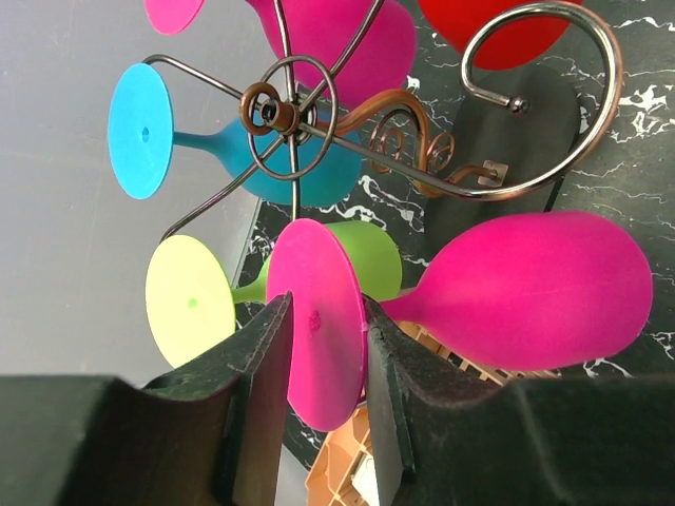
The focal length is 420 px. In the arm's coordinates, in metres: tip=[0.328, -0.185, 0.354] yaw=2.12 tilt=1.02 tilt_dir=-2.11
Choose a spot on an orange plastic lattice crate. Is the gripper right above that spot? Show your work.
Orange plastic lattice crate: at (341, 480)
Where the gripper would land: (324, 308)
Error right in the image ≈ -0.186 m, after correcting for the viewing angle (in raw pixels, the point is right of the landing spot)
Error up in the image ≈ -0.248 m
Image right, in the arm's axes = (cos(yaw), sin(yaw)) = (cos(2.12), sin(2.12)) = (-0.522, 0.853)
Image up, in the arm's axes = (-sin(yaw), cos(yaw)) = (-0.853, -0.522)
Move = error right × image right + error up × image up = -0.186 × (-0.522, 0.853) + (-0.248) × (-0.853, -0.522) = (0.309, -0.029) m
New position = tip + move = (0.328, -0.185) + (0.309, -0.029) = (0.637, -0.214) m
Distance to move = √(0.309² + (-0.029)²) = 0.310 m
Lined up (within 0.02 m)? 0.310 ≥ 0.02, so no
